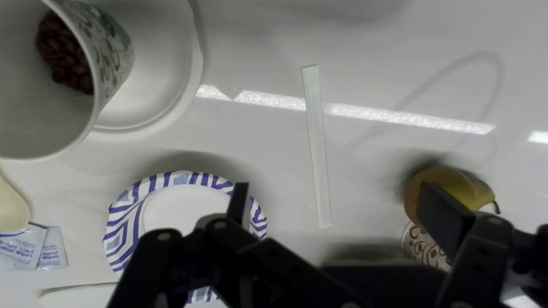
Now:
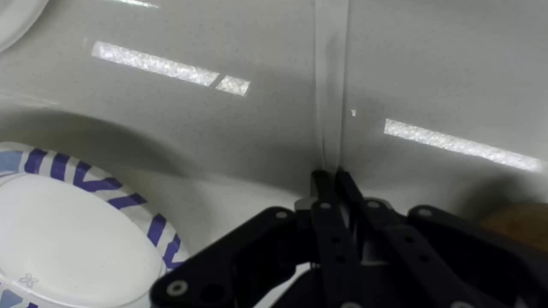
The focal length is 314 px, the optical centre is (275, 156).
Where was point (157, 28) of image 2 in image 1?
[237, 104]
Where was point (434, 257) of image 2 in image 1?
on the gripper
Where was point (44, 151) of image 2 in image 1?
[197, 173]
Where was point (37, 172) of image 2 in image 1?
[194, 183]
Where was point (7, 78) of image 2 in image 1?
[161, 137]
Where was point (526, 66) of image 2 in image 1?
[423, 98]
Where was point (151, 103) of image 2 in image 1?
[234, 140]
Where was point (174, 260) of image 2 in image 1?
[258, 219]
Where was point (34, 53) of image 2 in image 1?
[175, 124]
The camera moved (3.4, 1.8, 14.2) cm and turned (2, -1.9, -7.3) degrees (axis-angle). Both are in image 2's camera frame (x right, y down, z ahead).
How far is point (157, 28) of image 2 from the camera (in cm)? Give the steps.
In image 1: (237, 104)
Lens distortion: small
Without the rotation = (237, 104) rotated by (-2, 1.9, 7.3) degrees = (254, 112)
Disparity in x = 254 − 157 = 97 px
Pixels from centre = 254 − 275 = -21 px
Depth = (focal length × move right − pixels from centre × move ahead) / disparity = (314 × 3.4 − (-21) × 14.2) / 97 = (1067.6 − (-298.2)) / 97 = 1365.8 / 97 = 14.1 cm
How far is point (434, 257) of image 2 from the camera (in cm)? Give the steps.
In image 1: it moves with the camera, so can't triangulate
Estimated depth ≈ 8.9 cm
